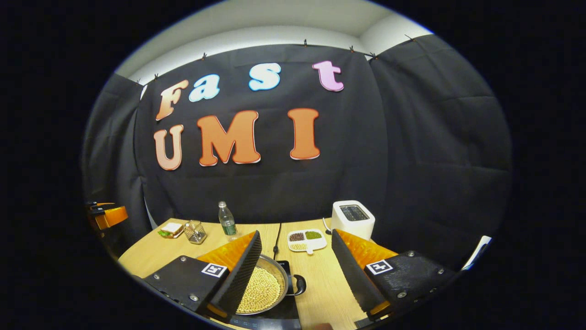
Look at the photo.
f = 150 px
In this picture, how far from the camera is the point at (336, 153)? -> Somewhere near 75.9 cm.
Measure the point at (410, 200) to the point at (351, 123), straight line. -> I'd say 62.2 cm.
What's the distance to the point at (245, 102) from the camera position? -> That's 68.0 cm.
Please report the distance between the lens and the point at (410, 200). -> About 62.9 cm from the camera.
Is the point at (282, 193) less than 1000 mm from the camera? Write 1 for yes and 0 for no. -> 1
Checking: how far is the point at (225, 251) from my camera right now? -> Close to 9.5 cm.
